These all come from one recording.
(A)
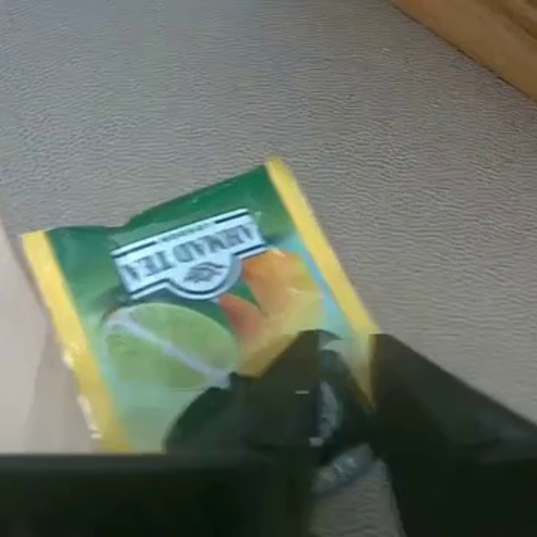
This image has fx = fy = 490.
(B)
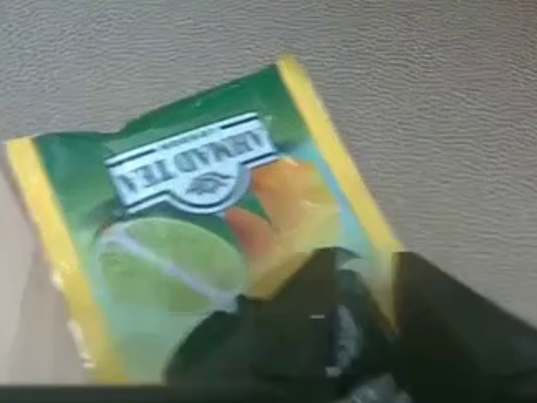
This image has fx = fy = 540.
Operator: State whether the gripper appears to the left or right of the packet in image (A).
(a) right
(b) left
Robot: (a)
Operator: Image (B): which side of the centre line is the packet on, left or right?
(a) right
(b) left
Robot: (b)
